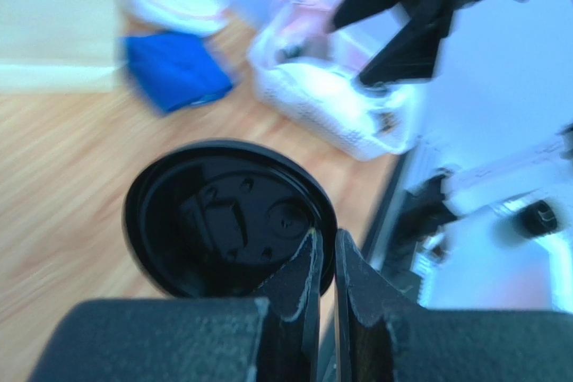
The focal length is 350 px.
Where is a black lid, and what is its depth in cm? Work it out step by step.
Position in the image: (226, 203)
Endpoints: (124, 221), (335, 215)
Apparent size = sqrt((335 - 124)**2 + (221 - 215)**2) = 211 px
Actual size ~ 8.4 cm
Distance = focal length * actual size / apparent size = 350 * 8.4 / 211 = 13.9 cm
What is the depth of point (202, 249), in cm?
16.5
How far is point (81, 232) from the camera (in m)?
0.445
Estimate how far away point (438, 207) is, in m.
0.606
